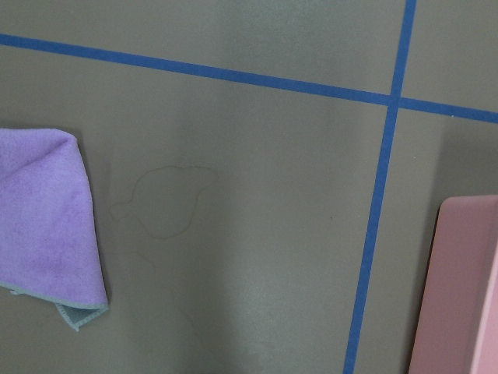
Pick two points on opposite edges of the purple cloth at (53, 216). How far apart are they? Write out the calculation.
True size ≈ 15.3 cm
Opposite edges: (53, 129), (53, 301)
Apparent size = 301 - 129 = 172 px
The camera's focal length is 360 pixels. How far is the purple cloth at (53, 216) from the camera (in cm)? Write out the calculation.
Distance from the camera = focal length · true size / apparent size = 360 · 15.3 / 172 = 32.0 cm
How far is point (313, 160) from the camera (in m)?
0.338
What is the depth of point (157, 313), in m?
0.341
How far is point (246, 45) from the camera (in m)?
0.336
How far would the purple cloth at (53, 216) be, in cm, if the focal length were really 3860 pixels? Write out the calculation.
Distance from the camera = focal length · true size / apparent size = 3860 · 15.3 / 172 = 343.4 cm
